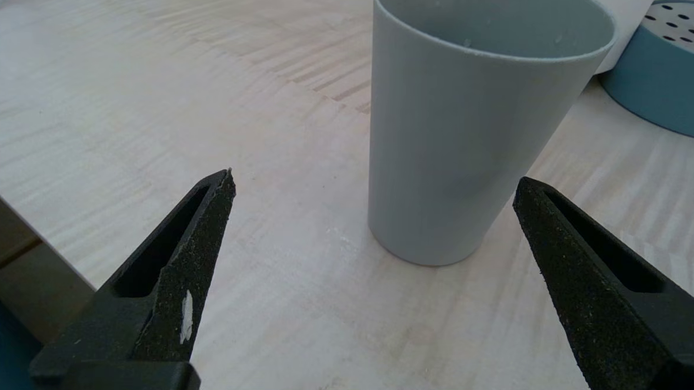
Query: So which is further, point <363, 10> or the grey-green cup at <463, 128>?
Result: point <363, 10>
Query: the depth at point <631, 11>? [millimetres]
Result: 275 millimetres
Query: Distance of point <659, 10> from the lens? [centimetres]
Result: 30.7 centimetres
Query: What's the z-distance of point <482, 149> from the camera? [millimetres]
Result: 140 millimetres
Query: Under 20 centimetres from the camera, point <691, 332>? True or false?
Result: true
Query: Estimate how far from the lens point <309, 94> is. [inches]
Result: 12.3 inches
